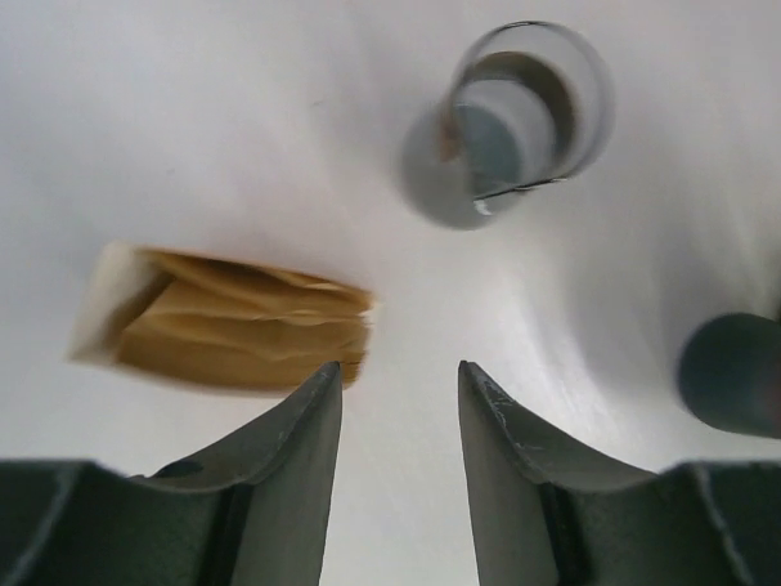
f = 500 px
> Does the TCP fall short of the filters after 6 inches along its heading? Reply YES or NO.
NO.
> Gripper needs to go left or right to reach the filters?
left
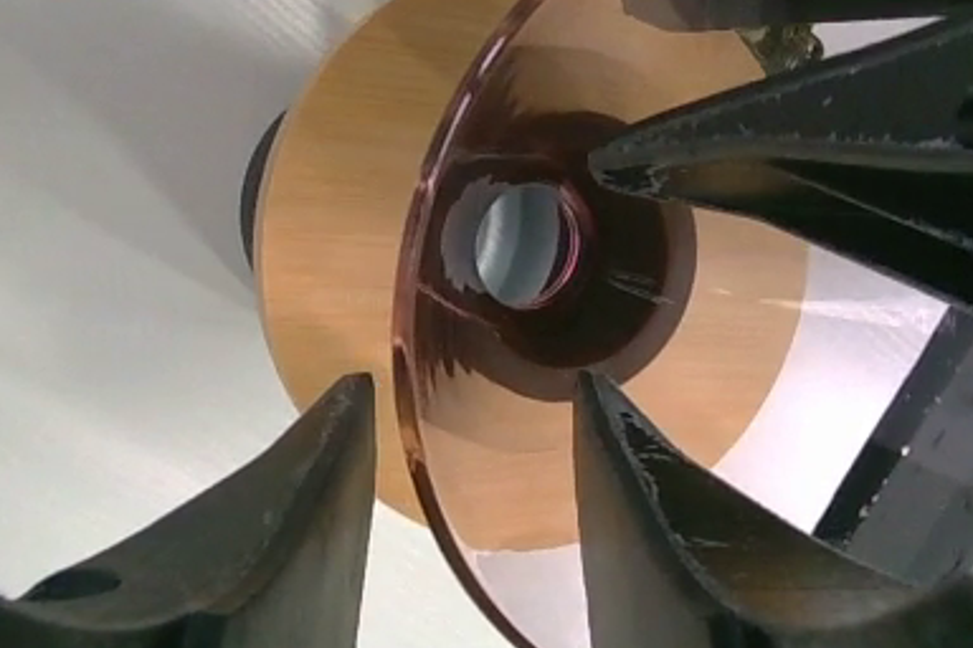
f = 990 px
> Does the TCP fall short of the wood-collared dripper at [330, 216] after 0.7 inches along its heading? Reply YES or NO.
YES.
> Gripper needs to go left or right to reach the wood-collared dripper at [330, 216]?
left
